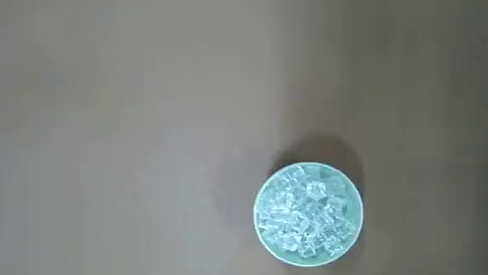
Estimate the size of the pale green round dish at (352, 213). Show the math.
True size ≈ 13.6 cm
Edge pixels: (254, 214), (362, 214)
Apparent size = 362 - 254 = 108 px
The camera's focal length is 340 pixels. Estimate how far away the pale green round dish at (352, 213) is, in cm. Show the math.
Depth = focal length × true size / apparent size = 340 × 13.6 / 108 = 42.8 cm
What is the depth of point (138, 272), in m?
0.488
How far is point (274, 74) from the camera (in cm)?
43.8
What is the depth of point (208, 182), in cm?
46.4
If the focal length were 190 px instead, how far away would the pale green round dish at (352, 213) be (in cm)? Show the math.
Depth = focal length × true size / apparent size = 190 × 13.6 / 108 = 23.9 cm
